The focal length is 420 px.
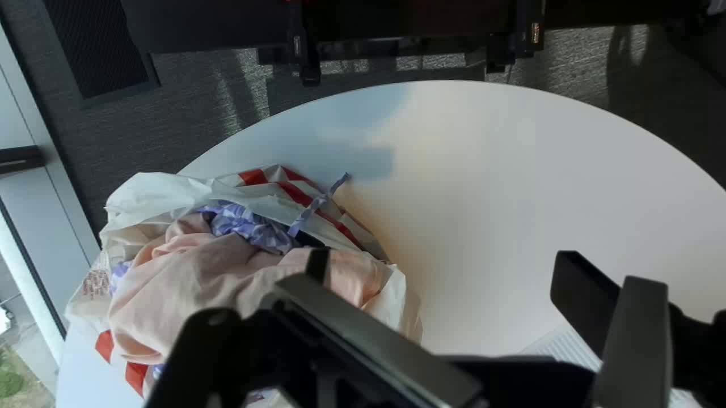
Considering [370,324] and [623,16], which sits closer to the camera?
[370,324]

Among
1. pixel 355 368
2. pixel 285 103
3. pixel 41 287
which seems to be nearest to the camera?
pixel 355 368

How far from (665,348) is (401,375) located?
2.36 inches

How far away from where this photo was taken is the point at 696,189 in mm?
474

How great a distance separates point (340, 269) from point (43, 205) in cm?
128.9

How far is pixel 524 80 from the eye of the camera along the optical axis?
43.47 inches

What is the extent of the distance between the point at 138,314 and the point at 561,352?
1.474 ft

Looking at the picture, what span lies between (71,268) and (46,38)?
0.67 meters

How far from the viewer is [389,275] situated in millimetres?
378

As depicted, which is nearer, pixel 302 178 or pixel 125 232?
pixel 125 232

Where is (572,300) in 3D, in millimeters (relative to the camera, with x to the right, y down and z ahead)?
(74, 33, 148)

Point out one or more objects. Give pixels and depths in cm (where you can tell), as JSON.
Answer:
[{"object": "round white table", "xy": [471, 187], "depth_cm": 47.5}, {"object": "peach cloth", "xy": [210, 277], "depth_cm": 34.8}, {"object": "purple patterned cloth", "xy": [247, 226], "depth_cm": 38.5}, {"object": "white ribbed box", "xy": [558, 348]}]

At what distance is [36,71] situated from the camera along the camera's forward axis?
116.3 centimetres

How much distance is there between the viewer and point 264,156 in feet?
1.53

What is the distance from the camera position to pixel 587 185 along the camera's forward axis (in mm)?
474

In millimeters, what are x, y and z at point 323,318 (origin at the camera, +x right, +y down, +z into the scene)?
(-10, 27, 101)

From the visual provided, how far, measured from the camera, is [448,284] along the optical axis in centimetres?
50.5

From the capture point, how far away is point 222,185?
1.277 ft
